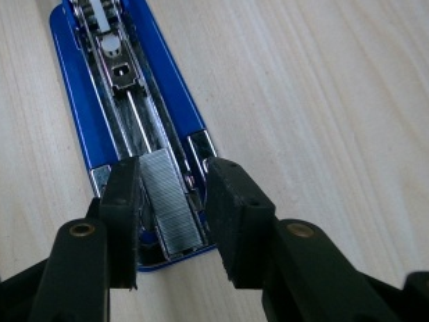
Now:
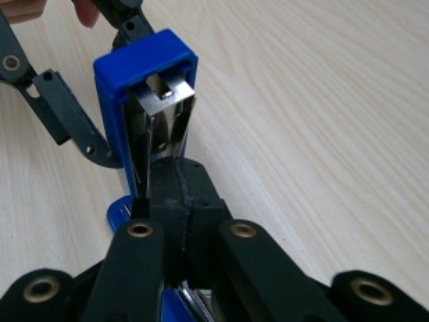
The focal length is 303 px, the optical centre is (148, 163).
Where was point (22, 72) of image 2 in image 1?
moved
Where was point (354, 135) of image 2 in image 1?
out of view
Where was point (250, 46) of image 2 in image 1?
out of view
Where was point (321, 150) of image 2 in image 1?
out of view
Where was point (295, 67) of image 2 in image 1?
out of view
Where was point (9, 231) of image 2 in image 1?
out of view
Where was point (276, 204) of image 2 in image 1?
[267, 31]
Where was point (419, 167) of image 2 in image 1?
out of view
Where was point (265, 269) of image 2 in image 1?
on the gripper
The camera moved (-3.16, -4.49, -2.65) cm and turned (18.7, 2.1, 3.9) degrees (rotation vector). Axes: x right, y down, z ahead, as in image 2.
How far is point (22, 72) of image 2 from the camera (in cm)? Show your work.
In image 1: it moved, so can't triangulate
Depth ≈ 9.8 cm
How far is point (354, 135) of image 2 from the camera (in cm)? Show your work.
In image 1: out of view, so can't triangulate
Depth ≈ 22.0 cm
